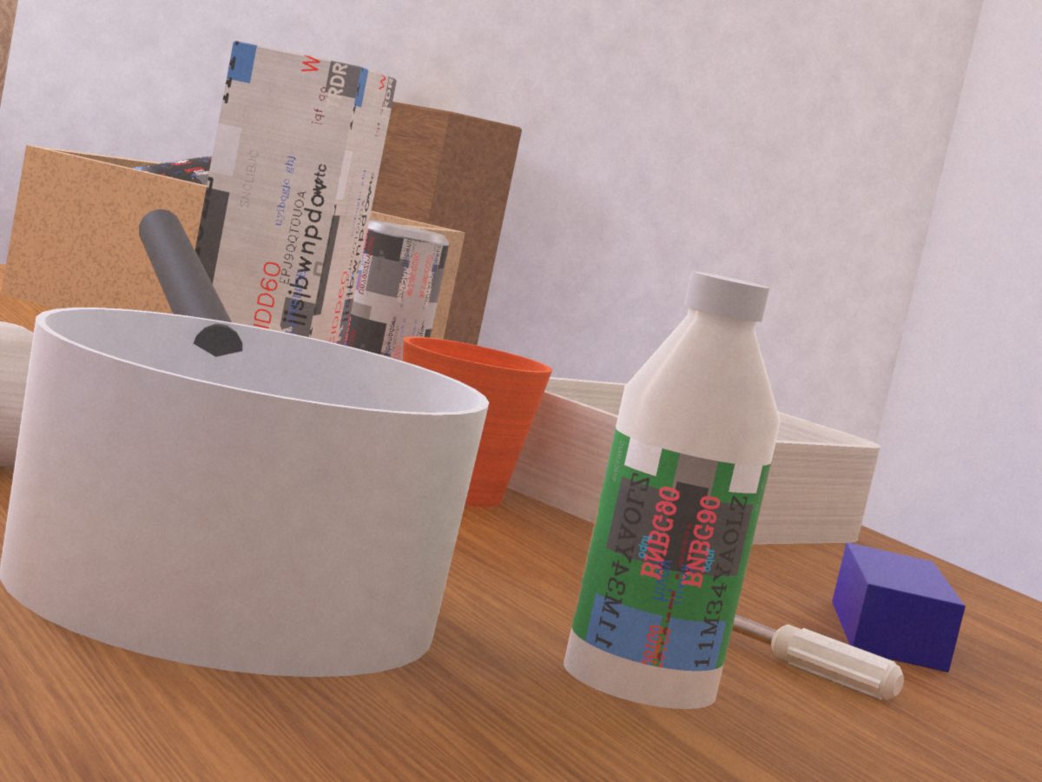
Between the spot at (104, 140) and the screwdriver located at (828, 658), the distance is 270.6 cm.
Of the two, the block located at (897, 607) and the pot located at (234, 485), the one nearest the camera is the pot.
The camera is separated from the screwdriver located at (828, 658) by 70.4 cm.
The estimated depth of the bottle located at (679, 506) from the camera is 61.2 cm.
